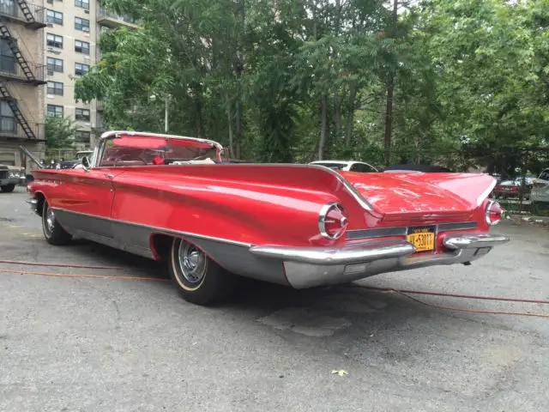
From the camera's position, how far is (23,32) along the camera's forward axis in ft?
107

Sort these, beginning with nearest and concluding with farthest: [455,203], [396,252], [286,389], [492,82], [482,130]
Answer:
1. [286,389]
2. [396,252]
3. [455,203]
4. [492,82]
5. [482,130]

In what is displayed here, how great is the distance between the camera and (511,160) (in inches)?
564

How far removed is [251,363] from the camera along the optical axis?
2.95 meters

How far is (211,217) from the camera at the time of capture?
3602mm

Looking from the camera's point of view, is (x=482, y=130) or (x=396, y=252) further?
(x=482, y=130)

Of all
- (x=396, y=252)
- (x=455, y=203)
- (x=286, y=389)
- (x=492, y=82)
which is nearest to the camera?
(x=286, y=389)

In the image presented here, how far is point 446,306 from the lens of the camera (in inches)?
172

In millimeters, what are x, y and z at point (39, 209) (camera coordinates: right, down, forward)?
(-3409, 43, 6895)

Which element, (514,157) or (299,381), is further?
(514,157)

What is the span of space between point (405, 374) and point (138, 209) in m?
2.74

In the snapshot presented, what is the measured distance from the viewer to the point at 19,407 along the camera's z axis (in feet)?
7.75

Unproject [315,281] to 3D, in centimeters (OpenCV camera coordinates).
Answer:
(26, 48, 304)

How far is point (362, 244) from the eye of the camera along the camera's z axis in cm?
315

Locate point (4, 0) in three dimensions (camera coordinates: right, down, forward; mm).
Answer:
(-17925, -13651, 31641)

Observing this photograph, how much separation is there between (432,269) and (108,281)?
12.4ft

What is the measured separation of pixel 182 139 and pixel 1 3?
32957mm

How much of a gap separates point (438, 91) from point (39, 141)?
2874cm

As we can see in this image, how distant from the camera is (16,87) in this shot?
32469mm

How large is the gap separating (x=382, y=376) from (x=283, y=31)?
1317 cm

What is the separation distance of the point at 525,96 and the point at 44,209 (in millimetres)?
10842

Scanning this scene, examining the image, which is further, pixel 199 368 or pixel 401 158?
pixel 401 158

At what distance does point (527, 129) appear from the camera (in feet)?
48.8
